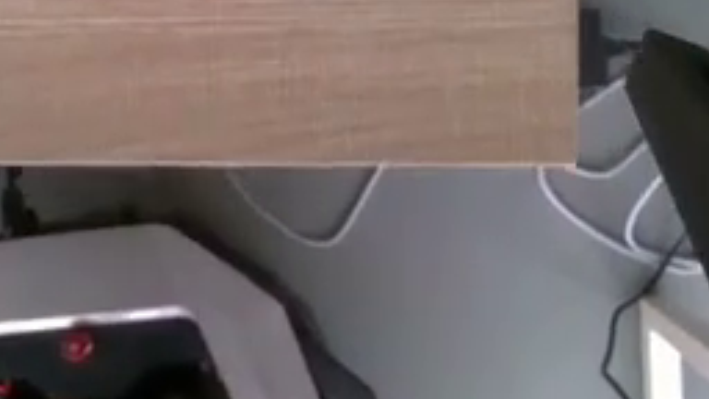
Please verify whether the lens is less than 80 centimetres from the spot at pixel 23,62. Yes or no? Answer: yes
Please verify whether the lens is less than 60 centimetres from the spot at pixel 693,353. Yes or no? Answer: no
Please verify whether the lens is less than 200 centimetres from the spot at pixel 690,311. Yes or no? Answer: yes
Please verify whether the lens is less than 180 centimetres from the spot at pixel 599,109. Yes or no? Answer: yes
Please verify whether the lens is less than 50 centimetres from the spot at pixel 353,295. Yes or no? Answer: no
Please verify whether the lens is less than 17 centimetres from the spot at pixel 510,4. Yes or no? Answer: no
